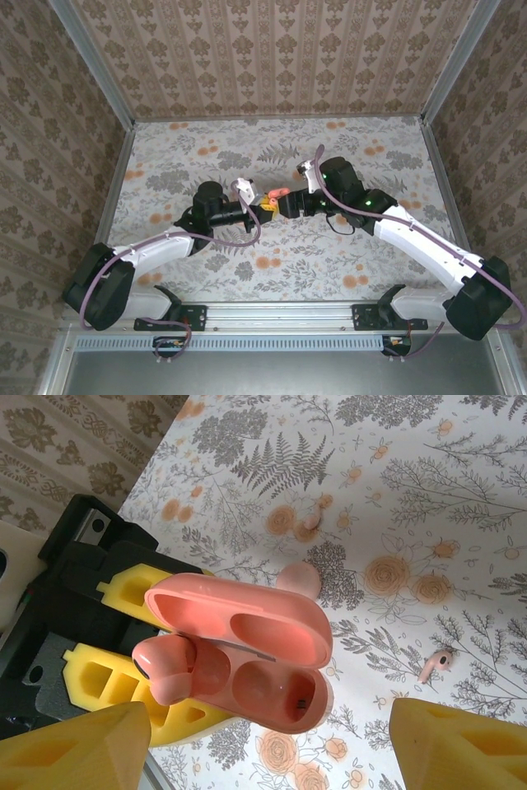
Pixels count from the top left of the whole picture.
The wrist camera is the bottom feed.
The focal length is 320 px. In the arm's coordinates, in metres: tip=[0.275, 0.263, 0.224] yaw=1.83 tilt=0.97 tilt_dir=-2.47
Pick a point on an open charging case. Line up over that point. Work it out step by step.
Open charging case: pixel (272, 670)
Going straight down, the gripper lands at: (271, 714)
Gap right in the picture ~ 0.000 m
Gap up in the picture ~ 0.012 m
Picture right, in the arm's axes = (cos(yaw), sin(yaw)) = (cos(1.83), sin(1.83)) = (-0.256, 0.967)
Picture up, in the arm's axes = (-sin(yaw), cos(yaw)) = (-0.967, -0.256)
Move = gap right * picture right + gap up * picture up = 0.000 * (-0.256, 0.967) + 0.012 * (-0.967, -0.256) = (-0.012, -0.003) m
New position = tip + move = (0.275, 0.263) + (-0.012, -0.003) = (0.263, 0.260) m
Distance to move = sqrt((-0.012)**2 + (-0.003)**2) = 0.012 m
Lined up before the move (within 0.02 m)? 0.012 < 0.02, so yes
